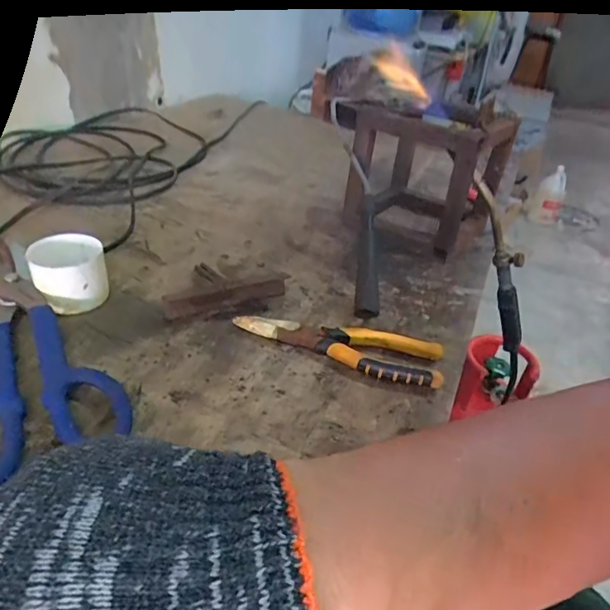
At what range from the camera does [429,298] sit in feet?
1.73

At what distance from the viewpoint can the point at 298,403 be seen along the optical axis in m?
0.39

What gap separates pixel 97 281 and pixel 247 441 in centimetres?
22.4

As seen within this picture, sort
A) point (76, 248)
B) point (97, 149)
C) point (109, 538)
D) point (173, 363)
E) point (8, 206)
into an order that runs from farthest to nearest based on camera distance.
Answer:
point (97, 149) > point (8, 206) > point (76, 248) > point (173, 363) > point (109, 538)

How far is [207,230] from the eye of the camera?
0.62 m

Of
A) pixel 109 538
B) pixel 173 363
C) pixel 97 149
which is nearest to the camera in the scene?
pixel 109 538

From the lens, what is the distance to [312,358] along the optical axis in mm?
430

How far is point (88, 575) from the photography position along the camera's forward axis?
101mm

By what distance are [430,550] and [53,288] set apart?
413mm

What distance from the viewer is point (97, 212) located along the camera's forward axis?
0.63 metres

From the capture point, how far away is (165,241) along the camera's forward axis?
1.933 ft

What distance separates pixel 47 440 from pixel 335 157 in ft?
2.17

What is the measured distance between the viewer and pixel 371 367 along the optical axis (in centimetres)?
41.3

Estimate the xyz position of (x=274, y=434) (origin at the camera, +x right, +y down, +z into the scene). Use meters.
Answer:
(-0.023, 0.097, 0.360)

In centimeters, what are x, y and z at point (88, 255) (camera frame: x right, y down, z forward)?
(-21.8, -4.9, 48.2)

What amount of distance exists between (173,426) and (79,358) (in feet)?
0.39

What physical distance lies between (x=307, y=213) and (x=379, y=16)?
104.7cm

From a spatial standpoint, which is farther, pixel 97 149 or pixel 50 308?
pixel 97 149

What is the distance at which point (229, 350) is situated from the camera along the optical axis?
432mm

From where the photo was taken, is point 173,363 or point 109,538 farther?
point 173,363

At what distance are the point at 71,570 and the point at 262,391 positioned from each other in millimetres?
294

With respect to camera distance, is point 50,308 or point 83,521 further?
point 50,308

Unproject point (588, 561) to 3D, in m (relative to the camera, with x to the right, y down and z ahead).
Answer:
(0.124, 0.112, 0.209)
